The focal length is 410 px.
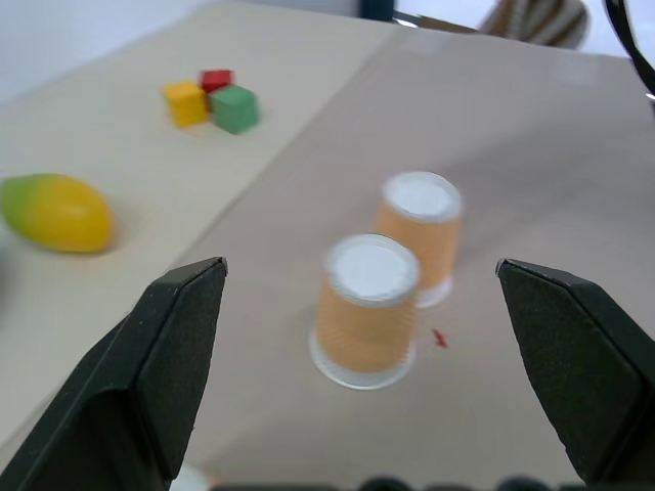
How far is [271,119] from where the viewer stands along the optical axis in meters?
0.519

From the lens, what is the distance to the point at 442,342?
11.54 inches

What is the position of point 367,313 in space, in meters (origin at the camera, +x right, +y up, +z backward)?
(0.022, -0.039, -0.228)

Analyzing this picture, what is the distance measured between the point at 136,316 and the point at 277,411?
8.33 inches

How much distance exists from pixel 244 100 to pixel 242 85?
0.130 meters

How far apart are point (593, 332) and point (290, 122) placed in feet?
1.602

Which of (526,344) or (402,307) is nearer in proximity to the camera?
(526,344)

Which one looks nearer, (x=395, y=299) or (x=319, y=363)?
(x=395, y=299)

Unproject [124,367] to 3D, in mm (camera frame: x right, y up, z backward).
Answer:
(-31, -18, -60)

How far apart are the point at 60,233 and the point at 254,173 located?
19.0 centimetres

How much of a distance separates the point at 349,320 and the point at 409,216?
0.273 ft

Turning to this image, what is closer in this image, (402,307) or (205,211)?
(402,307)

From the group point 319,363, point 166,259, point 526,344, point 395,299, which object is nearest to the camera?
point 526,344

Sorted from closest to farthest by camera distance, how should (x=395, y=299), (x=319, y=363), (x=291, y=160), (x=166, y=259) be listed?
(x=395, y=299) < (x=319, y=363) < (x=166, y=259) < (x=291, y=160)

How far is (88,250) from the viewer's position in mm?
344

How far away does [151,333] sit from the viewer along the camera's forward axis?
0.213 feet

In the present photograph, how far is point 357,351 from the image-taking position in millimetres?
252

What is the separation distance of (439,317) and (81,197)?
0.303m

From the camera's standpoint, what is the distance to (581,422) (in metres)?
0.071

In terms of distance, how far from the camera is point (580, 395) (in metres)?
0.071

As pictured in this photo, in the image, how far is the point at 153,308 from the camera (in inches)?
2.77

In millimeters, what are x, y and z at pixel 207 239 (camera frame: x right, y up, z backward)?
(-110, 5, -366)

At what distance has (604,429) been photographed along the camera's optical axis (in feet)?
0.215
